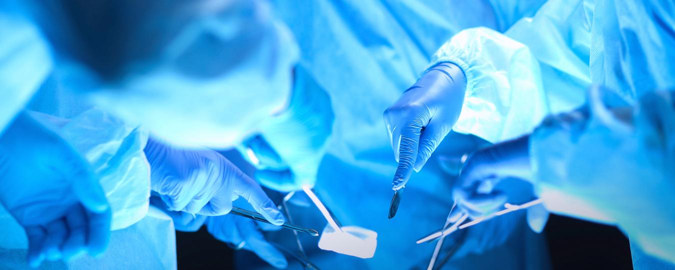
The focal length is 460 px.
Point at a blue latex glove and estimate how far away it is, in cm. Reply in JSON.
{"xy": [203, 182], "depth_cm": 51.2}
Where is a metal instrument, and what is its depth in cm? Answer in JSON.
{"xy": [263, 220], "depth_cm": 56.6}
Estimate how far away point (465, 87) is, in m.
0.561
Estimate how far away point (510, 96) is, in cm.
52.7
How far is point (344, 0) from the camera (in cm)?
55.4
